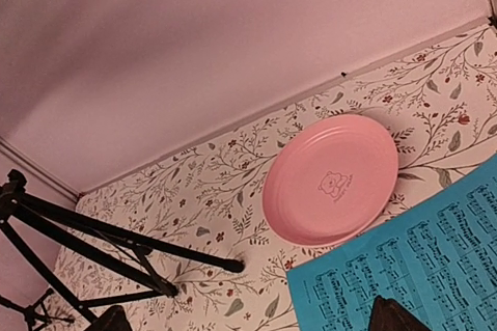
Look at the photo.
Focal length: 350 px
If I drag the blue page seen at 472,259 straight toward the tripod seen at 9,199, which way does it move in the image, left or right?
left

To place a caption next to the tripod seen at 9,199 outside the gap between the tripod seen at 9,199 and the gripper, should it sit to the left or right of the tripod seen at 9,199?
left

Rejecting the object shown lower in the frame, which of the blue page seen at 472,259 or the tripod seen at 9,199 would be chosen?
the tripod

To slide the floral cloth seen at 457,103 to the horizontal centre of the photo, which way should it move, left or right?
left

